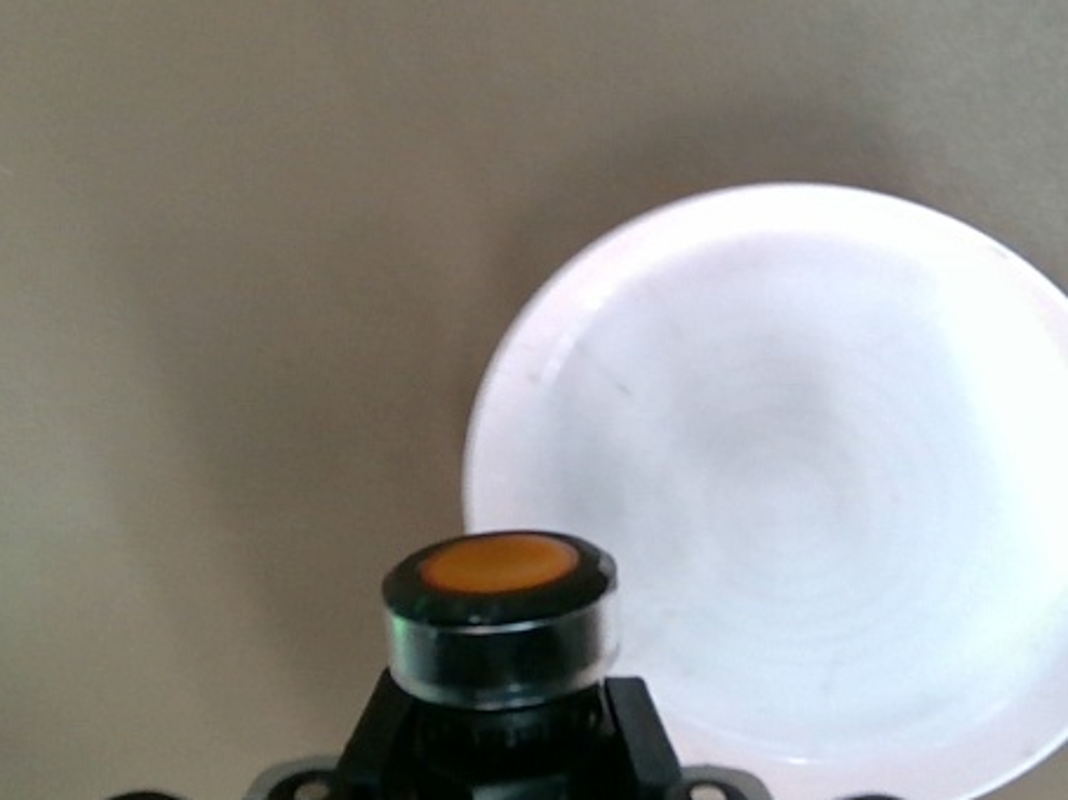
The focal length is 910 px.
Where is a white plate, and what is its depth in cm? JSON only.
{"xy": [848, 441], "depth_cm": 24.6}
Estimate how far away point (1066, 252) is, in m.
0.228
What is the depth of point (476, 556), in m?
0.144
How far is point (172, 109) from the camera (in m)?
0.291
